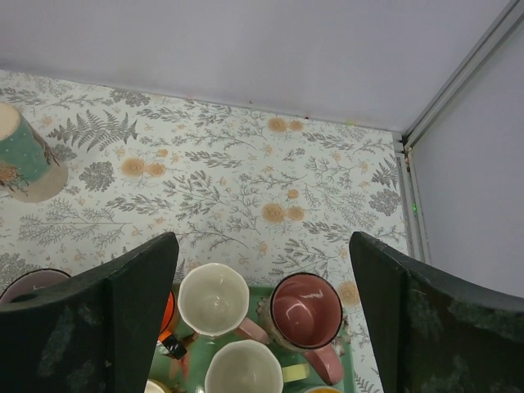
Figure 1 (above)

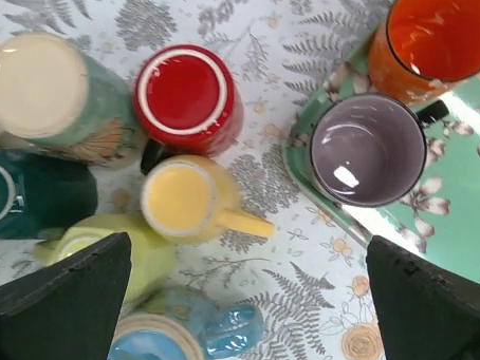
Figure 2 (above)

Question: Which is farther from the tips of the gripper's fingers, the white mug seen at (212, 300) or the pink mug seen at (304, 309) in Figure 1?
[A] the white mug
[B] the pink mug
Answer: [B]

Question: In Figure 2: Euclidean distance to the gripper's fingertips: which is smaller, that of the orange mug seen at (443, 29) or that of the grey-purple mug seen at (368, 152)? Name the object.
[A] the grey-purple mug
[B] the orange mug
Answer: [A]

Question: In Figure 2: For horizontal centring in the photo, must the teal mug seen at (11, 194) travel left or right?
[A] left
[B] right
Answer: [B]

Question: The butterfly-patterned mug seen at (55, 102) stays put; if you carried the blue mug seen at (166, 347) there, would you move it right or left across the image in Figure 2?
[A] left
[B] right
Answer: [A]

